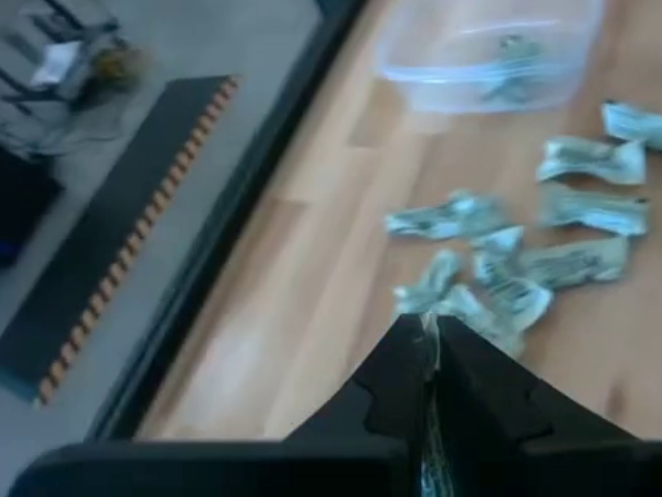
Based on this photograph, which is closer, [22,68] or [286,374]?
[286,374]

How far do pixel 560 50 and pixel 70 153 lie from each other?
2.769 m

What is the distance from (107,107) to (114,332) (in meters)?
1.402

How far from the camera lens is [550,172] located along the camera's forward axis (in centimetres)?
28.0

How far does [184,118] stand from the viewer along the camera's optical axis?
224.0 cm

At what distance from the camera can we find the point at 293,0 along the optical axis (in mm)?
2391

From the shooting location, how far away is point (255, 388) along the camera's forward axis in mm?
317

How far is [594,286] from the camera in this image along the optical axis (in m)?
0.242

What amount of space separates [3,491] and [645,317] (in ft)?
6.682

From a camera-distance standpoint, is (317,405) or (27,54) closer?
(317,405)

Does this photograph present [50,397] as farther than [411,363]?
Yes

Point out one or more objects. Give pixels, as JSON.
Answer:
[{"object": "clear bin", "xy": [494, 37]}]

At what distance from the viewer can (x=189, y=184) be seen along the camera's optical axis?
6.721 ft

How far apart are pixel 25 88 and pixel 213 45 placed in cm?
109.9

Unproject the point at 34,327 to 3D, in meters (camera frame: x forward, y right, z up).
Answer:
(2.006, -1.111, -0.301)

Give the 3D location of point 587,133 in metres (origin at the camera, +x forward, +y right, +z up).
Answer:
(0.288, 0.155, 0.070)

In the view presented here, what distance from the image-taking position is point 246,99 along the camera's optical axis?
2.158 meters

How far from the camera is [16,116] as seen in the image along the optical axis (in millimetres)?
2815
